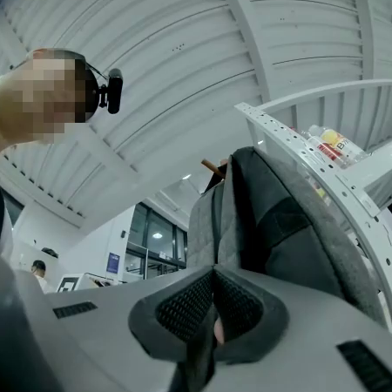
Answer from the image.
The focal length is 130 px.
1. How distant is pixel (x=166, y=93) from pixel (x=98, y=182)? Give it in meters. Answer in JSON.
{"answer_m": 1.55}
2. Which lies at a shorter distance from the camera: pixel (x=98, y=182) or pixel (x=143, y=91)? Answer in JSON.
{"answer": "pixel (x=143, y=91)"}
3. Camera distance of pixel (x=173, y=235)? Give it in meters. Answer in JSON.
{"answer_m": 5.10}
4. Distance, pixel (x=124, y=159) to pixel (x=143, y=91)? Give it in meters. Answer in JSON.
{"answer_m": 0.83}
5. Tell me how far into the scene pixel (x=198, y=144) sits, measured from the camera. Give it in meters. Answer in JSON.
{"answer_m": 1.44}
